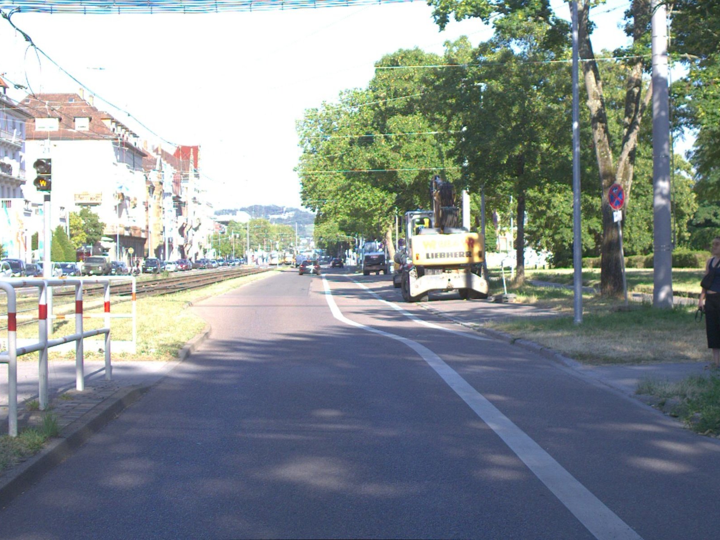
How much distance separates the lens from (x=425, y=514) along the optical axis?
29.9 ft

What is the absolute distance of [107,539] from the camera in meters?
8.23

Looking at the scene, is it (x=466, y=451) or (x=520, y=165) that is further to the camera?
(x=520, y=165)

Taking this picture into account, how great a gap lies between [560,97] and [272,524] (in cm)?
4950

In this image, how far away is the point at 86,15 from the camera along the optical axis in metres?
33.9

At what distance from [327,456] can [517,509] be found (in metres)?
2.46

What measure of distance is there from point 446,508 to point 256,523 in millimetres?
1270

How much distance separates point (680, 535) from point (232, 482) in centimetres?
311

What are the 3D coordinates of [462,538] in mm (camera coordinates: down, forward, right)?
(1457, 8420, 560)

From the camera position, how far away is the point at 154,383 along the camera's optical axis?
17.4m

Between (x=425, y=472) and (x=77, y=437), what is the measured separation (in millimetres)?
2627

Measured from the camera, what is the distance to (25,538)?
8.15m

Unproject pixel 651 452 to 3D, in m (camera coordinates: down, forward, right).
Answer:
(1.43, 12.22, 2.30)

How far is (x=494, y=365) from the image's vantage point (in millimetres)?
21404

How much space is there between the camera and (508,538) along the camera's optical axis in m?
8.47

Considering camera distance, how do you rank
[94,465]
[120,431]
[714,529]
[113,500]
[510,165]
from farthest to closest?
1. [510,165]
2. [120,431]
3. [94,465]
4. [113,500]
5. [714,529]

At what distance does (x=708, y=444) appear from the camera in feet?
41.9

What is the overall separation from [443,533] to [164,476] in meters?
2.61

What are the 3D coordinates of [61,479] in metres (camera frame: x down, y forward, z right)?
(1.40, 10.32, -2.00)

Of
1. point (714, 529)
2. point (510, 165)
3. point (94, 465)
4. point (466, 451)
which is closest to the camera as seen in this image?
point (714, 529)

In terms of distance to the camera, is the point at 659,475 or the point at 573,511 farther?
the point at 659,475

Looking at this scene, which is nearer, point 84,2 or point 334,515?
point 334,515

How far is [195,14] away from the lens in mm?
33958
